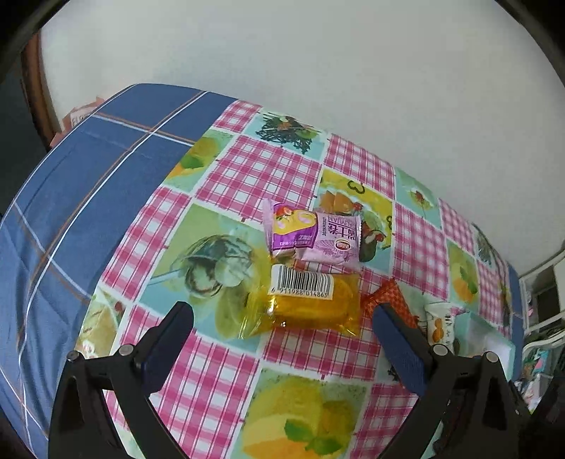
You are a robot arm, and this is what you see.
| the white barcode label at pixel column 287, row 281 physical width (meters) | 0.019 |
